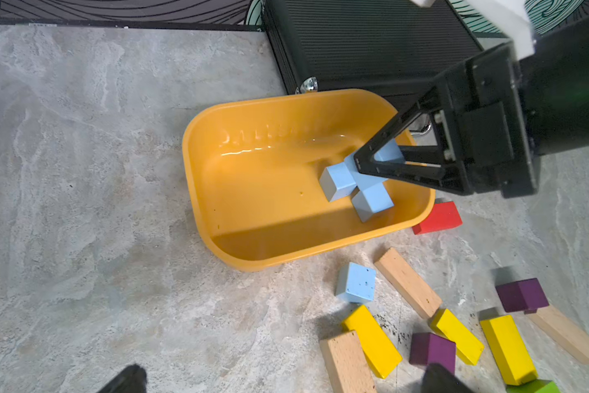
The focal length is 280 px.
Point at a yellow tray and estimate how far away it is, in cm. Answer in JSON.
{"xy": [262, 147], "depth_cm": 34.3}
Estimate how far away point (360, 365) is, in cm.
24.6
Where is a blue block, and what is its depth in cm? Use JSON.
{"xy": [355, 276], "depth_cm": 27.7}
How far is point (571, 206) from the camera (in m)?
0.404
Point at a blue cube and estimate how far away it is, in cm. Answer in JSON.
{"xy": [372, 199], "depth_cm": 31.1}
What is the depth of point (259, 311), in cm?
27.8
